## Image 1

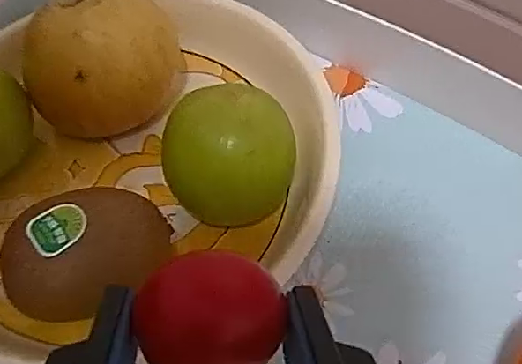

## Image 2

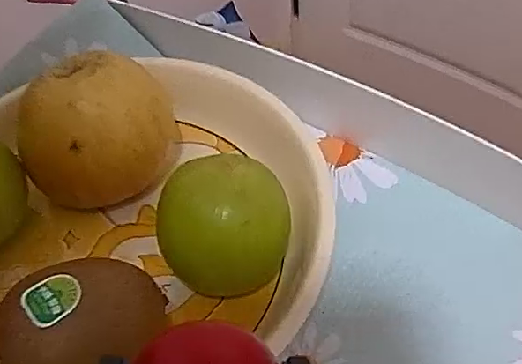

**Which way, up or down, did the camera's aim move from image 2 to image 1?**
down

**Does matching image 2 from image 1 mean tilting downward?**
no

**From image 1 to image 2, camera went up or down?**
up

